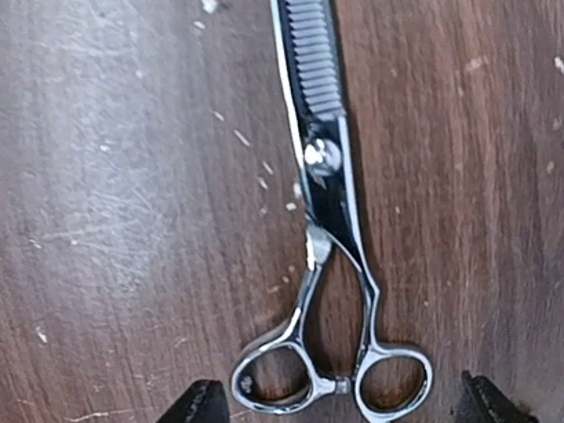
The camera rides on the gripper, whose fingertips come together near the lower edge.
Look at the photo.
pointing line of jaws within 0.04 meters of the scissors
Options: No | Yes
No
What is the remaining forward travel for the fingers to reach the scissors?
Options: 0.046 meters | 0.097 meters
0.046 meters
